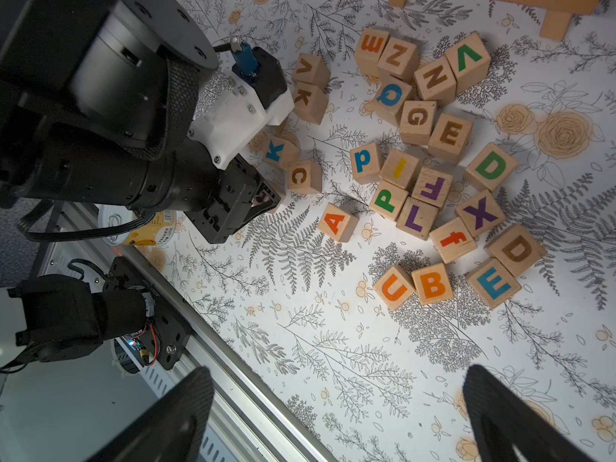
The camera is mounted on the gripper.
Looking at this frame, should the TCP go left to align with the plain-wood letter block at [491, 281]? Write 1 for yes and 0 for no. 0
sideways offset the cube at [491, 166] vs gripper right 5.1 in
How far should I advance the hand so its fingertips are level with the plain-wood letter block at [491, 281]? roughly 4.5 in
Could you estimate how far the cube at [491, 166] is from the camera? roughly 8.6 in
I'd like to know the vertical offset, gripper frame, from my fingers' line to the cube at [491, 166]. up 1.5 in
